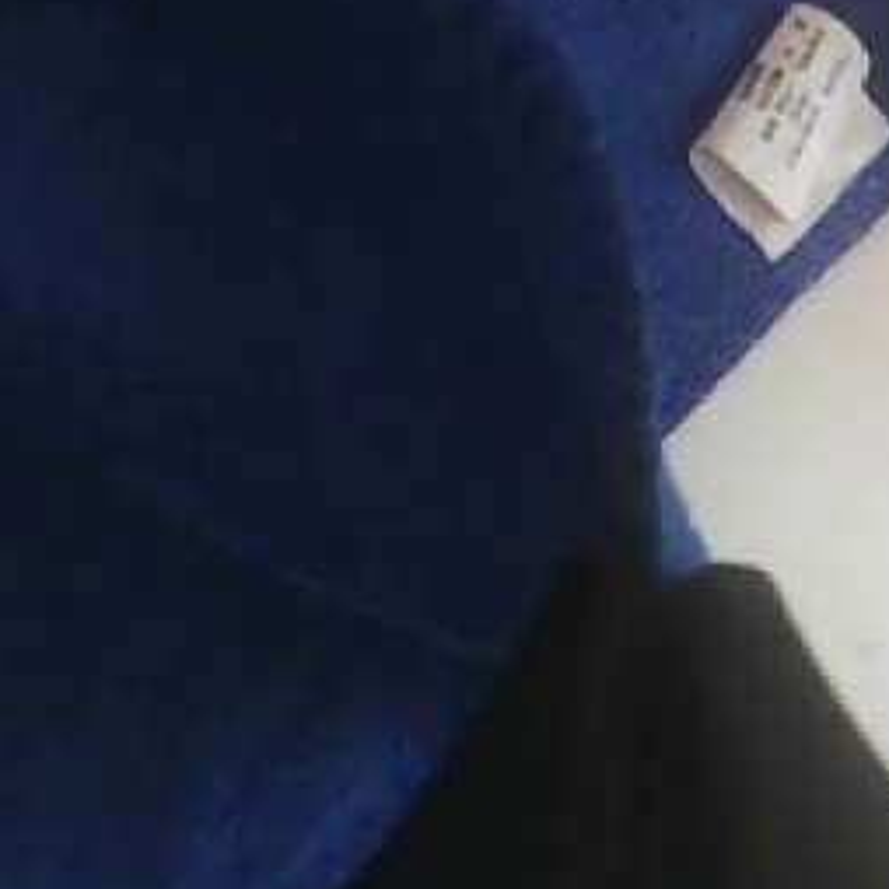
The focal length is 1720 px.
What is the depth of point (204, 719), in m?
0.151
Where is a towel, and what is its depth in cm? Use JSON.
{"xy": [1, 246], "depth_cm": 15.0}
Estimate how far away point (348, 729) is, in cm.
15.6
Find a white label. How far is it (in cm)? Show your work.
Pixel: (792, 117)
Edges: (738, 79), (852, 183)
Span in the image = sqrt((852 - 738)**2 + (183 - 79)**2) = 154 px
Physical span ~ 1.9 cm
Distance from the camera = focal length * physical span / span in the image = 1720 * 1.9 / 154 = 21.2 cm
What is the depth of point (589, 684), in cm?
9.7
